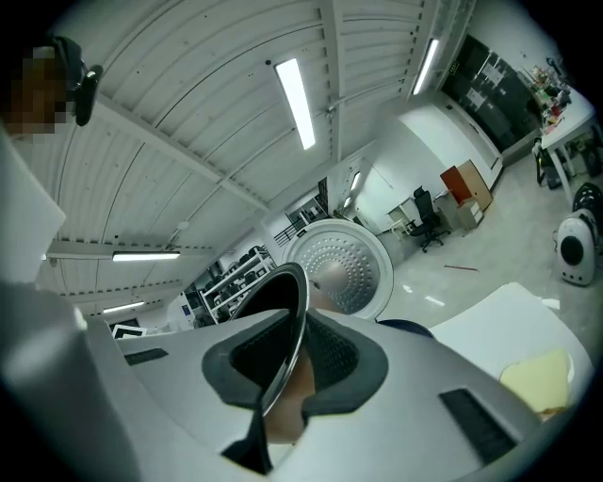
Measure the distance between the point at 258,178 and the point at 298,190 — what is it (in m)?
1.056

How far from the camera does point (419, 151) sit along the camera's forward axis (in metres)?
2.009

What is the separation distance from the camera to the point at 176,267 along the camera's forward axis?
3.099m

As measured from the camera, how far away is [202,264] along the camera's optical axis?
12.101ft

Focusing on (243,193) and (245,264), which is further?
(245,264)

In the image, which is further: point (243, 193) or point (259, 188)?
point (259, 188)

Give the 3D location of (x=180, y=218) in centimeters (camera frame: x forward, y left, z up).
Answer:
(201.0, 203.3, 34.6)

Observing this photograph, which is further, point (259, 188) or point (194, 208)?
point (259, 188)

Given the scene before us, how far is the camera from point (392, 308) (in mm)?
1593

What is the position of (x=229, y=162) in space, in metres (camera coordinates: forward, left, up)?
(1.762, 0.992, 1.091)

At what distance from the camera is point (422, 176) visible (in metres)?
2.320

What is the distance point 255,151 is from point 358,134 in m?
2.406

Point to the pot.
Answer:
[281,291]

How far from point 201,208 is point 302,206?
3.227 m

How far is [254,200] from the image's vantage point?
8.784 feet

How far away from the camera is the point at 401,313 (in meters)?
1.381

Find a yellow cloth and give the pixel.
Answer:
(537, 377)

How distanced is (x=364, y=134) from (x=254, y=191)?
2876mm

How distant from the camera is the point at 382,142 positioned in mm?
2759
